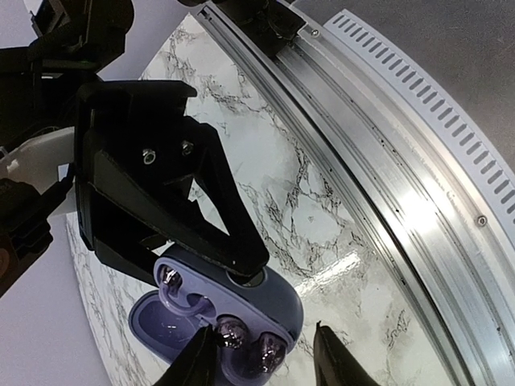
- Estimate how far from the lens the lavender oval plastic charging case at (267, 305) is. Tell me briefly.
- It's 92 mm away.
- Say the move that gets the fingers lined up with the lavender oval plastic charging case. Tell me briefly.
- Approximately 1 mm right and 14 mm up.
